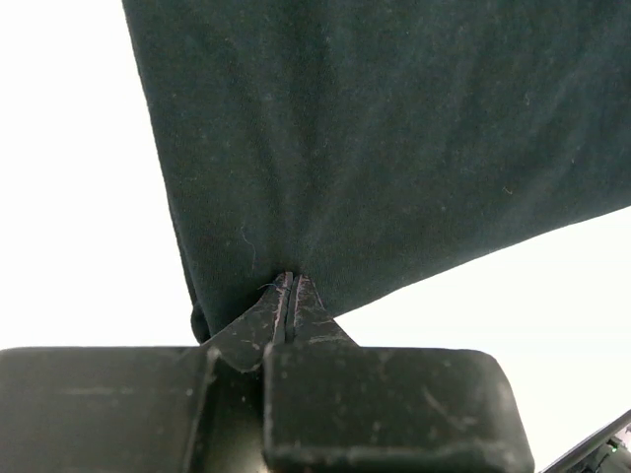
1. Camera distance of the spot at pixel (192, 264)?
roughly 12.6cm
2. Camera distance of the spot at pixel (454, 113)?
roughly 15.2cm
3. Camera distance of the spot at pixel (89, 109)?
roughly 10.0cm
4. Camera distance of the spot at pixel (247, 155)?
roughly 12.3cm
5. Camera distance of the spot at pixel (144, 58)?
roughly 10.1cm
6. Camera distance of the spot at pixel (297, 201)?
roughly 13.7cm
